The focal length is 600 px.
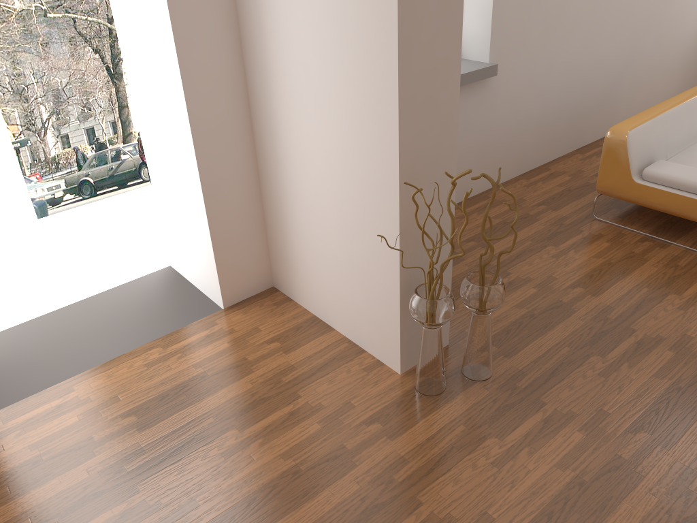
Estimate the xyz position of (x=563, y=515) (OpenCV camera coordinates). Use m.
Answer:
(0.80, 0.94, 2.24)

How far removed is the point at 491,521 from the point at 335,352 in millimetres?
1187

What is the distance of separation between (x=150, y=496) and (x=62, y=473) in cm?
43

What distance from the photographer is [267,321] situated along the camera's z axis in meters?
3.41

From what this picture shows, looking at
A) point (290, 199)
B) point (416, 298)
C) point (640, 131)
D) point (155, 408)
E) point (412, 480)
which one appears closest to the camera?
point (412, 480)

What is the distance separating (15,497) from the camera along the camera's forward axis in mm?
2436

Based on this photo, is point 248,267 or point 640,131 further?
point 640,131

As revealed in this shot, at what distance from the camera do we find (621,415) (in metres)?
2.66

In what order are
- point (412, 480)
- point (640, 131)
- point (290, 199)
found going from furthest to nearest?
point (640, 131)
point (290, 199)
point (412, 480)

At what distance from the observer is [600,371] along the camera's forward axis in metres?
2.91

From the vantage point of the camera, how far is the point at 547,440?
8.38 ft

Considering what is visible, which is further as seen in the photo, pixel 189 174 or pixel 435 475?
pixel 189 174

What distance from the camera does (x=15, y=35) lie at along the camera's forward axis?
13.8 ft

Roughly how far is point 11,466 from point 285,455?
3.84 feet

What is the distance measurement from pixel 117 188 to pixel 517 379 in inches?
146

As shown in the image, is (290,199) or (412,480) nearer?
(412,480)

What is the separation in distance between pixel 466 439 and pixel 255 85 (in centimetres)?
197

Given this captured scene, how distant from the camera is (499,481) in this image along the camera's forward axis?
2.39m

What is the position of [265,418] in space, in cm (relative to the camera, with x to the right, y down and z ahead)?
(-38, 71, 275)

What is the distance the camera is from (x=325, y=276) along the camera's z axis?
10.5ft

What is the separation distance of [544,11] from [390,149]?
279 cm

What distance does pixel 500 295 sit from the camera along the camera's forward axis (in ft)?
8.64

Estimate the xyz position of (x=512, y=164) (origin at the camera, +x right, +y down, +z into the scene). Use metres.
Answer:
(1.33, -0.79, 4.91)
